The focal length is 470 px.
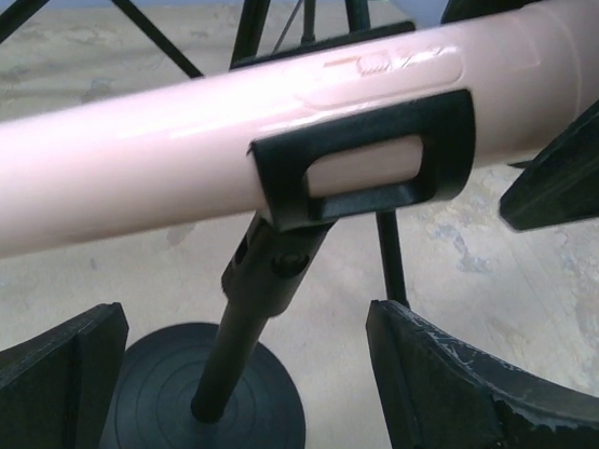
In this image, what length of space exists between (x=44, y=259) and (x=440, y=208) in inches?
13.21

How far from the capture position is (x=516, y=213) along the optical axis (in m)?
0.10

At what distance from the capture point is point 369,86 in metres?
0.10

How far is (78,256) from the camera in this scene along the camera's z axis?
28.9 cm

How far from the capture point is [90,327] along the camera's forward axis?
0.12 meters

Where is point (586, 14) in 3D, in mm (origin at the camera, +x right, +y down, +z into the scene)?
(60, -44, 101)

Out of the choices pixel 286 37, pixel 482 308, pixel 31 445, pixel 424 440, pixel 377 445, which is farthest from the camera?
pixel 286 37

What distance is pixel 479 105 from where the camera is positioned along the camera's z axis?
97 millimetres

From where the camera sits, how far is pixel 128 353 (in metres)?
0.25

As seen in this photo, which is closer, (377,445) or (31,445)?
(31,445)

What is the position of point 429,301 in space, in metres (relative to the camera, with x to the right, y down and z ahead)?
(0.097, 0.059, 0.357)

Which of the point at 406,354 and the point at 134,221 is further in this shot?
the point at 406,354

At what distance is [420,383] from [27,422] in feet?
0.28

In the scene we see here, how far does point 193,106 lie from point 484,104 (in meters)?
0.06

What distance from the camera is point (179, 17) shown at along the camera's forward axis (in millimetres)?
546

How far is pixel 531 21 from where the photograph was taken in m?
0.10

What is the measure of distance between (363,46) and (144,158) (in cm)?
5.3

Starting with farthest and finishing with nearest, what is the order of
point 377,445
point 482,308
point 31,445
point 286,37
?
point 286,37 → point 482,308 → point 377,445 → point 31,445

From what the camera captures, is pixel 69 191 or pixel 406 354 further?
pixel 406 354

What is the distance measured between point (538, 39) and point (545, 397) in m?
0.07

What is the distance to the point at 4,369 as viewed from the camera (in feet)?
0.28

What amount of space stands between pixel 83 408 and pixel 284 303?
6.8 cm

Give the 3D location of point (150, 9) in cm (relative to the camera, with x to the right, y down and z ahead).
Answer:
(-17.7, -25.5, 54.1)
